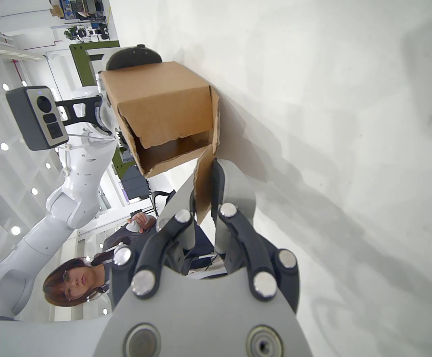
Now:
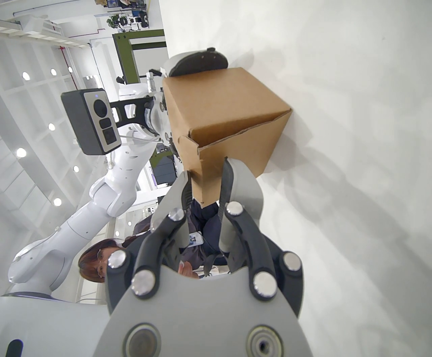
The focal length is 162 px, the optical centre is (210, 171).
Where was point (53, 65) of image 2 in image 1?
[5, 79]
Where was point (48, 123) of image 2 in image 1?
[1, 143]
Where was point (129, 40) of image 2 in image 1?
[86, 51]
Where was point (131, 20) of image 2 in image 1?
[90, 32]
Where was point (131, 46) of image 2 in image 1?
[89, 57]
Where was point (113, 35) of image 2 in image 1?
[70, 46]
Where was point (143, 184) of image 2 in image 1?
[114, 201]
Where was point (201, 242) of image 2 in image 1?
hidden
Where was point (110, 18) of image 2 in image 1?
[67, 30]
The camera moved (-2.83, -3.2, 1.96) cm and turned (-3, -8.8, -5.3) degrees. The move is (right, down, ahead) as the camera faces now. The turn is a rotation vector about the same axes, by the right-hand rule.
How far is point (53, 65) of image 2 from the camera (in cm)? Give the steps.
Same point in image 1: (5, 79)
Lens distortion: too large to triangulate
Depth ≈ 487.5 cm
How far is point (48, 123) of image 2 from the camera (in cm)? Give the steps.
Same point in image 1: (1, 143)
Lens distortion: too large to triangulate
Depth ≈ 446.6 cm
